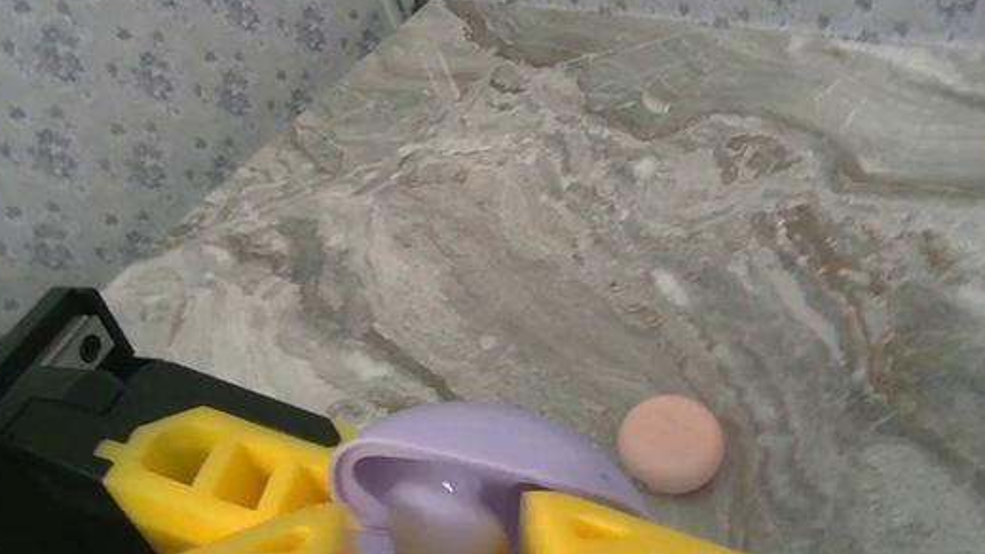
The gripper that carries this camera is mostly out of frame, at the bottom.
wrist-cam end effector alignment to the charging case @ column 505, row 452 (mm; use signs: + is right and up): +9, +5
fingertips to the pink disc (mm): 291
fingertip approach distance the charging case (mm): 10
